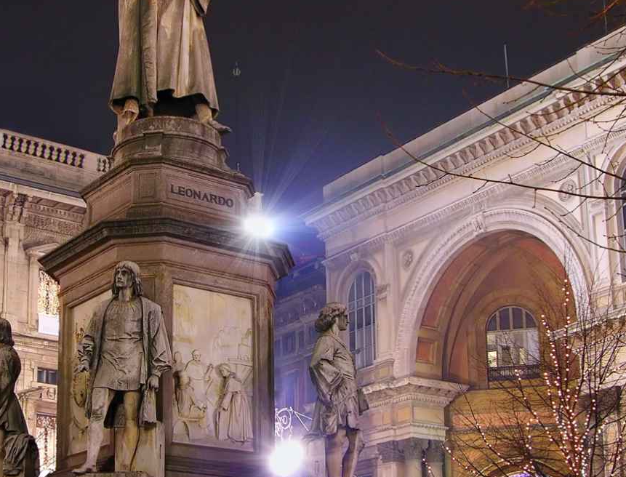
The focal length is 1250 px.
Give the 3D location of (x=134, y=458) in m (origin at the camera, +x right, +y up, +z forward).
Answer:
(-1.90, -2.35, 13.20)

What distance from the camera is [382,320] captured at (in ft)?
153

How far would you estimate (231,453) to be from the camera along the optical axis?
14503 millimetres

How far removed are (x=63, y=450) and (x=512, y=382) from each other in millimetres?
25219

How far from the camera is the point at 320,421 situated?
15.0 metres

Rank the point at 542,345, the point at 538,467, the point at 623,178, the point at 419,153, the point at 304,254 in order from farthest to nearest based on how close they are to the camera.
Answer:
the point at 304,254, the point at 419,153, the point at 542,345, the point at 538,467, the point at 623,178

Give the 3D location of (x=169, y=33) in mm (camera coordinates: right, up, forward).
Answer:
(-1897, 2713, 16520)

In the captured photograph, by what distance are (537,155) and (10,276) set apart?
20.5 metres

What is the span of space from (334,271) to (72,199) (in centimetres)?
1087

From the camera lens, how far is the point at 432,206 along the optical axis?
4561 centimetres

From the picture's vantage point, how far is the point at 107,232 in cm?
1493

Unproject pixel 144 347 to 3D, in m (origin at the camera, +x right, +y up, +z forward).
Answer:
(-1.83, -1.19, 13.43)

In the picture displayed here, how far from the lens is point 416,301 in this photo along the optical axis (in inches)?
1778

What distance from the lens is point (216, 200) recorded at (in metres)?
15.8

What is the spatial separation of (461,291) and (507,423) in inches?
211

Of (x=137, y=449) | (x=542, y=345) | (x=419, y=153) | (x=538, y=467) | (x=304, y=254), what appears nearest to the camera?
(x=137, y=449)

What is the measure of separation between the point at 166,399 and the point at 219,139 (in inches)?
161

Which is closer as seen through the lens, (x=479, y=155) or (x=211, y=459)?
(x=211, y=459)

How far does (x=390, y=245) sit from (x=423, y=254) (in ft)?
6.22

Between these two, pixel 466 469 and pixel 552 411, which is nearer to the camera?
pixel 552 411

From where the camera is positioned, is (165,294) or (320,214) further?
(320,214)

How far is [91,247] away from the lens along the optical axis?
601 inches

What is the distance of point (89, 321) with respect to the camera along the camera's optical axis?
1427 cm
